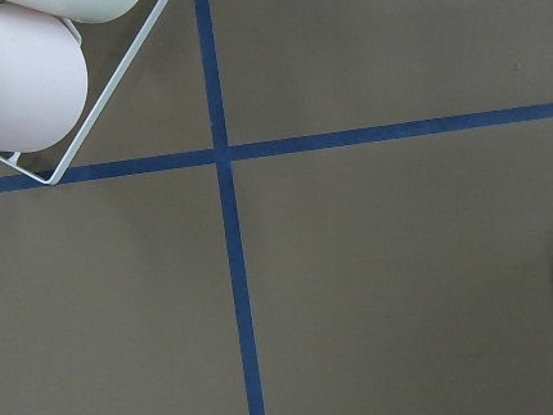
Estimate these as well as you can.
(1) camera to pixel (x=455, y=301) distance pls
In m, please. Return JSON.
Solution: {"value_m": 0.400}
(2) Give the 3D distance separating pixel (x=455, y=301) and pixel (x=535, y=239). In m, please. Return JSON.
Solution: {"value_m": 0.067}
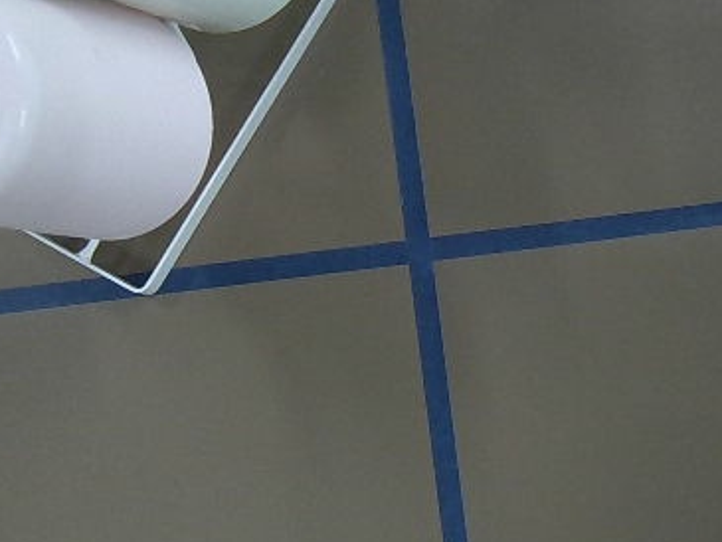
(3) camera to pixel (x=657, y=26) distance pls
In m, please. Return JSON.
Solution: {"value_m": 0.383}
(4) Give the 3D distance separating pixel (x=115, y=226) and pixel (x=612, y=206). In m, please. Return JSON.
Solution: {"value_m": 0.201}
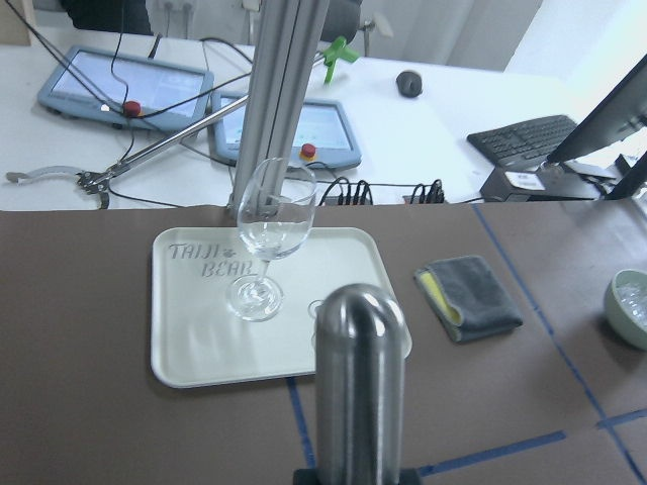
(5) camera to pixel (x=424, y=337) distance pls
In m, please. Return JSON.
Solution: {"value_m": 0.615}
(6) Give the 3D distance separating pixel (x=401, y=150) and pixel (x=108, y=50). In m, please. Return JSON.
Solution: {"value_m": 0.686}
